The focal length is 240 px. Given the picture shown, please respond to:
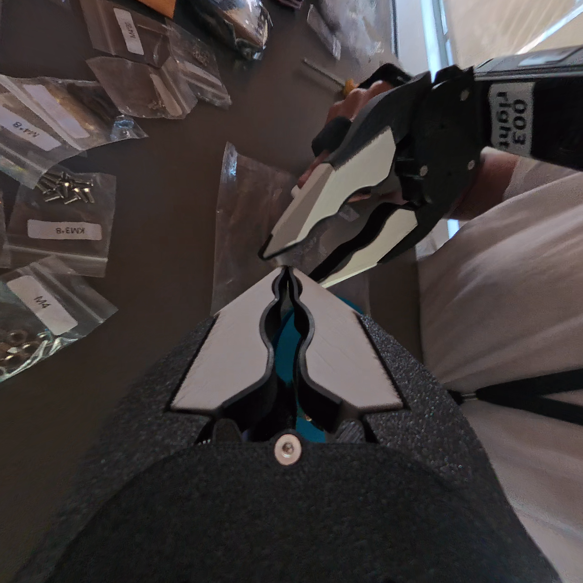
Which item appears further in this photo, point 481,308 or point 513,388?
point 481,308

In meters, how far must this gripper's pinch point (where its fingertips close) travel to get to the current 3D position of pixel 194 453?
0.114

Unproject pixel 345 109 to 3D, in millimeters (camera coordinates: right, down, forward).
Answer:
(42, -141, 190)

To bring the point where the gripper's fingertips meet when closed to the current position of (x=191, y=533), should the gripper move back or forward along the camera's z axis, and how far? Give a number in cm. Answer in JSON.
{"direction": "back", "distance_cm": 11.2}

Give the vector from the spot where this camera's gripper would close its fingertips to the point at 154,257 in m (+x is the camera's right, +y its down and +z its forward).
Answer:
(-0.088, -0.007, 0.003)

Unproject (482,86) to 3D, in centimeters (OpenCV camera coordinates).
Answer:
(11.2, -12.0, 14.3)

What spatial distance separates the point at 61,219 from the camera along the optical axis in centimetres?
13.2

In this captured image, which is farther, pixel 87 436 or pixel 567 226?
pixel 567 226

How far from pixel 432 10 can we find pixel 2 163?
12.805 feet

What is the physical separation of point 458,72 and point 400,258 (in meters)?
0.217

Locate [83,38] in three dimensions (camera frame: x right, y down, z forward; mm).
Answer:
(-133, -162, 156)

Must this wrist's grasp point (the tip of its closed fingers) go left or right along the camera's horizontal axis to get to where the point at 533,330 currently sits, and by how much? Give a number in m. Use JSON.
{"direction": "right", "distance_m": 0.228}

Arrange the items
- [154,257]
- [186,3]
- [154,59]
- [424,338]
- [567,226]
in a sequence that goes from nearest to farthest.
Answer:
[154,257] → [154,59] → [186,3] → [567,226] → [424,338]

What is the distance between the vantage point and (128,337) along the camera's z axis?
0.140 meters

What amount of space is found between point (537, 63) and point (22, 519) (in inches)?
12.42

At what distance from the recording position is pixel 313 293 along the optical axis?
0.358 ft

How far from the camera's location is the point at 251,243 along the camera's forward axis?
7.87 inches

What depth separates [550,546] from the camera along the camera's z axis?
204 millimetres

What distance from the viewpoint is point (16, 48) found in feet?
0.445

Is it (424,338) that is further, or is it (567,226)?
(424,338)

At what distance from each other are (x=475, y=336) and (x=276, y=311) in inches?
10.67

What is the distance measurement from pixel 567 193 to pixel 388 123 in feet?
0.808

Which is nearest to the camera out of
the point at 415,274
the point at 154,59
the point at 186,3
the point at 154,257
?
the point at 154,257

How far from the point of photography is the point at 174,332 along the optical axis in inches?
6.06

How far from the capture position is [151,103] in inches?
6.81

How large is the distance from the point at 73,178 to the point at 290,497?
0.607ft

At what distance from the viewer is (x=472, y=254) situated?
297 millimetres
